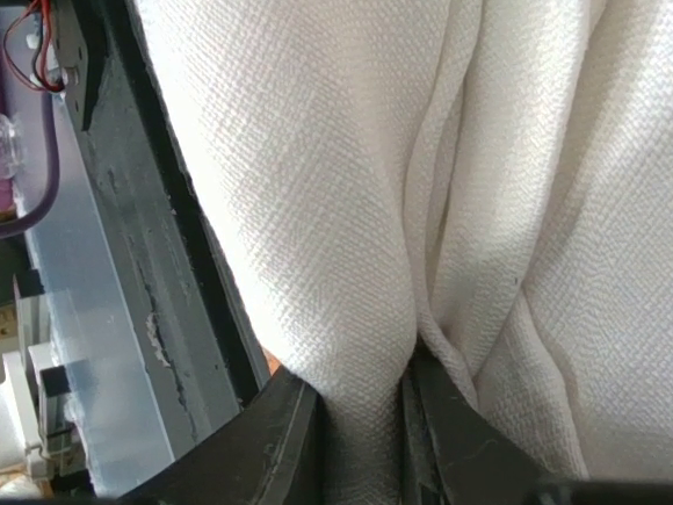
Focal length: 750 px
Seen from the camera, which is farther off, pixel (472,341) or pixel (627,255)? Answer: Pixel (472,341), it's more distant.
Which is farther from the spot the photo was taken from, pixel (446,149) or pixel (198,5)? Answer: Pixel (446,149) is further away.
Using depth, how far is pixel (627,255) from pixel (472,341)? Answer: Roughly 0.036 m in a straight line.
Please report the distance between the lens and pixel (237,30). Answer: Its depth is about 0.099 m.
Pixel (245,125) — depth? Answer: Close to 0.103 m.
quick q: pixel (353,273) under 0.081 m from the cam? Write 1 for yes and 0 for no. Answer: 0
